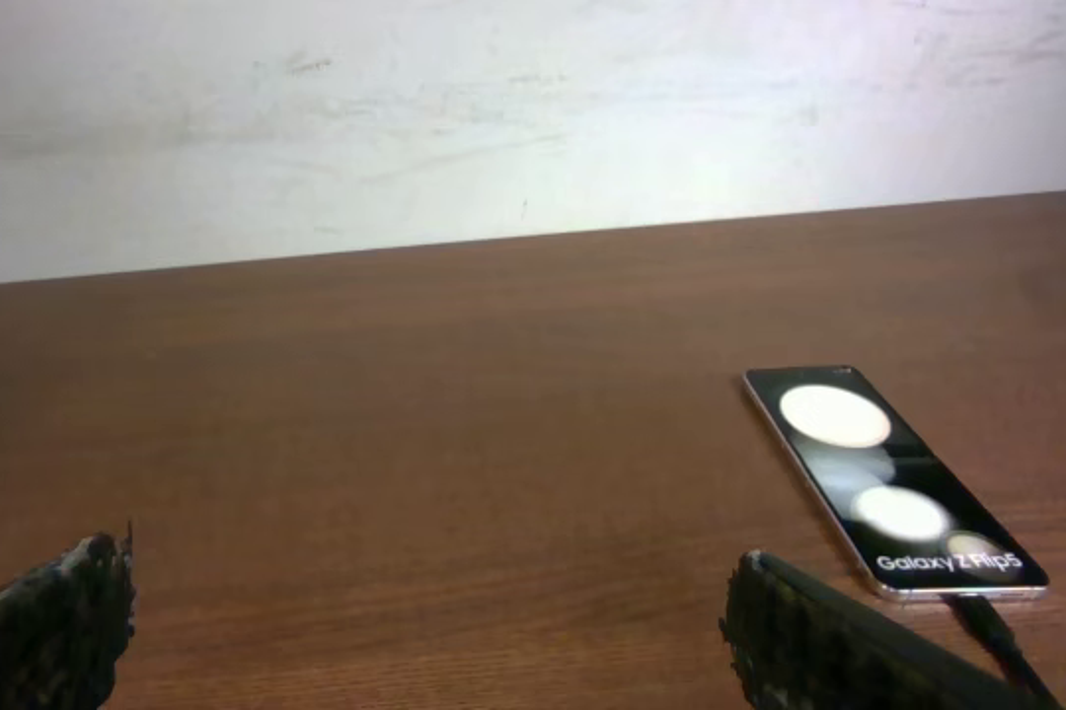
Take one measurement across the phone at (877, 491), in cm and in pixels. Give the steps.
Actual size: about 16.8 cm
Edge pixels: (764, 369), (970, 592)
Size in pixels = sqrt((970 - 764)^2 + (592 - 369)^2) = 304 px
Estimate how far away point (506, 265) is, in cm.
57.9
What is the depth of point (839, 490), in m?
0.325
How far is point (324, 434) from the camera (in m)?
0.397
